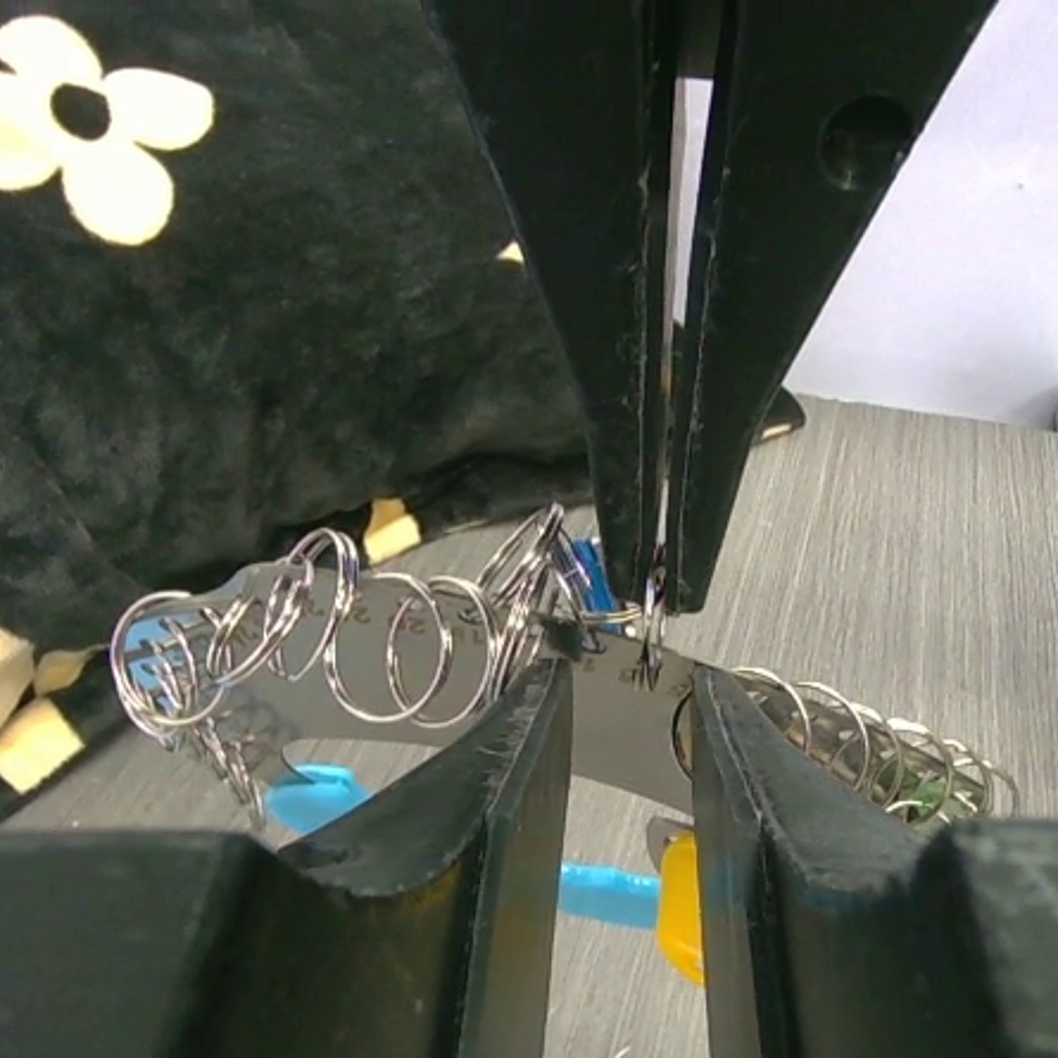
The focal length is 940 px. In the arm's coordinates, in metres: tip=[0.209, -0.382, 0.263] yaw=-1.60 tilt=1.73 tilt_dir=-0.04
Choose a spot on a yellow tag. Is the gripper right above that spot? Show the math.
Yellow tag: at (678, 928)
Spot straight below the gripper: (626, 680)
Offset right in the image ≈ 0.007 m
Offset up in the image ≈ -0.014 m
Image right, in the arm's axes = (cos(yaw), sin(yaw)) = (cos(-1.60), sin(-1.60)) = (-0.029, -1.000)
Image up, in the arm's axes = (-sin(yaw), cos(yaw)) = (1.000, -0.029)
Move = offset right × image right + offset up × image up = 0.007 × (-0.029, -1.000) + (-0.014) × (1.000, -0.029) = (-0.014, -0.007) m
Target = tip + move = (0.209, -0.382) + (-0.014, -0.007) = (0.195, -0.389) m
Length of the move = √((-0.014)² + (-0.007)²) = 0.016 m
Lined up (within 0.02 m)? 0.016 < 0.02, so yes
